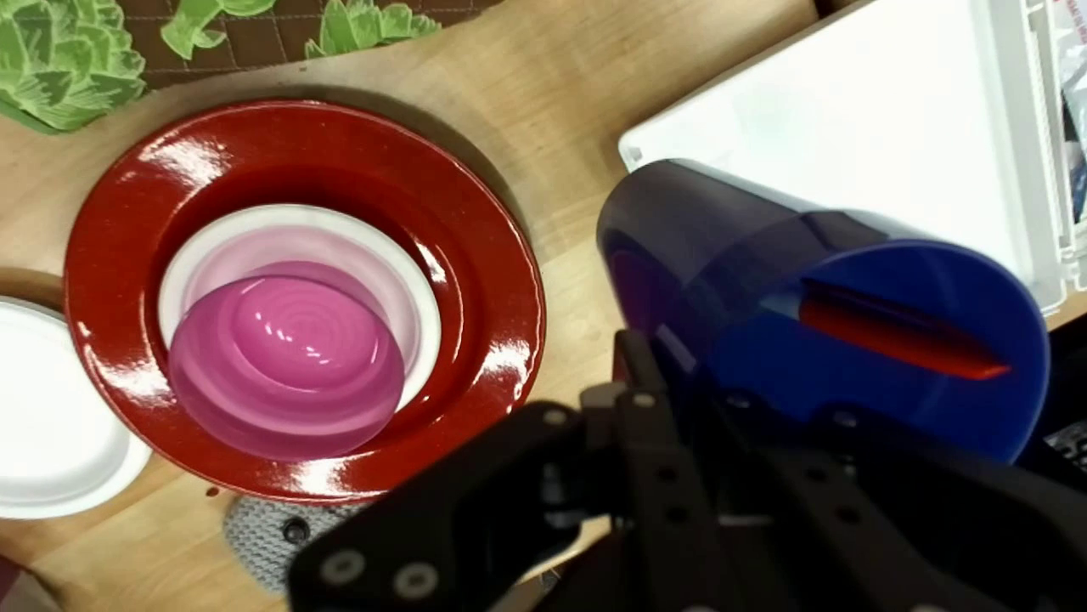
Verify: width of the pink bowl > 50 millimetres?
yes
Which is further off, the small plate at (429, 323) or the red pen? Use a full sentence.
Comparing the red pen and the small plate at (429, 323), the more distant object is the small plate.
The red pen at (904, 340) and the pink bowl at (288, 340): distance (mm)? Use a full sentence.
Measured in 3D, the distance from the red pen to the pink bowl is 320 millimetres.
